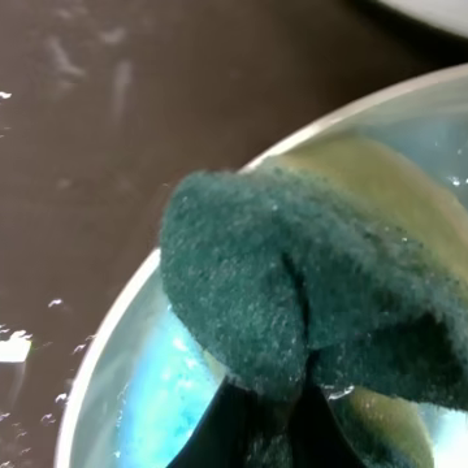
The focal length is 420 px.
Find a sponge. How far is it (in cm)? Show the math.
Location: (342, 284)
Edge pixels: (345, 385), (365, 139)
Size in pixels = sqrt((365 - 345)^2 + (385 - 139)^2) = 247 px
True size: about 5.2 cm
Depth = focal length * true size / size in pixels = 420 * 5.2 / 247 = 8.8 cm
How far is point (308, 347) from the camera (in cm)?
8.3
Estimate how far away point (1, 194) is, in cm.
8.2
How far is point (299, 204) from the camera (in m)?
0.08
